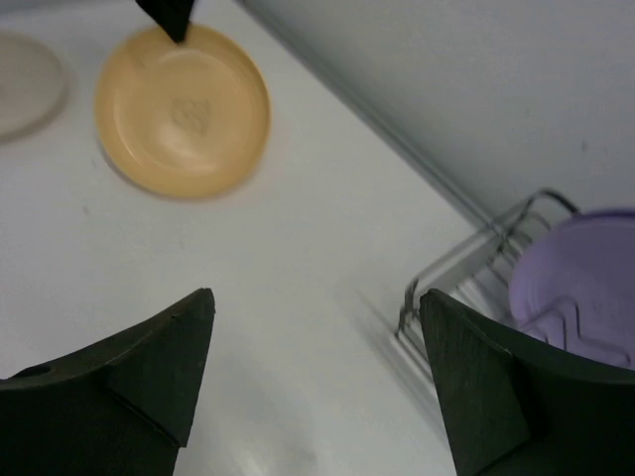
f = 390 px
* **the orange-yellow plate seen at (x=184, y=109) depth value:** 46.8 centimeters.
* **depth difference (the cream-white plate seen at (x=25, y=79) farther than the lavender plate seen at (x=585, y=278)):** 11.7 centimeters.
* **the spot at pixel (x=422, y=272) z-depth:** 47.1 centimeters.
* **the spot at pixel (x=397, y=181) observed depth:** 54.5 centimeters.
